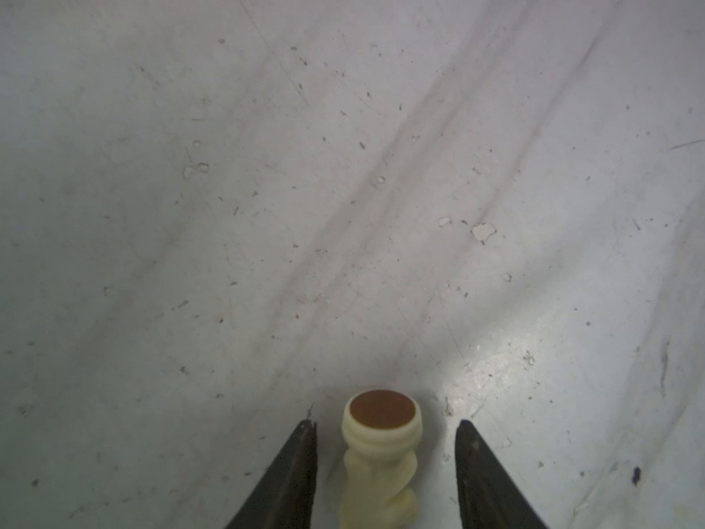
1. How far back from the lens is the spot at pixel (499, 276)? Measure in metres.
Approximately 0.105 metres.
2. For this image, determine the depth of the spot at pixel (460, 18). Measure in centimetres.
Approximately 11.2 centimetres.
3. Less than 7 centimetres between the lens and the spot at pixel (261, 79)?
No.
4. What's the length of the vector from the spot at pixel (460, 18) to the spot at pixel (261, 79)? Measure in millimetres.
Approximately 78 millimetres.
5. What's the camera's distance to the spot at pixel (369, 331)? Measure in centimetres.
Approximately 10.1 centimetres.
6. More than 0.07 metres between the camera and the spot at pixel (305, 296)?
Yes.
